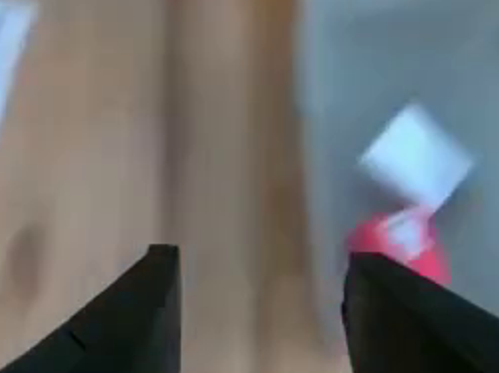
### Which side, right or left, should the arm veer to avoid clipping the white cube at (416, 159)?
left

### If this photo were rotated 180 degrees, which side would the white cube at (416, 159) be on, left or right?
left

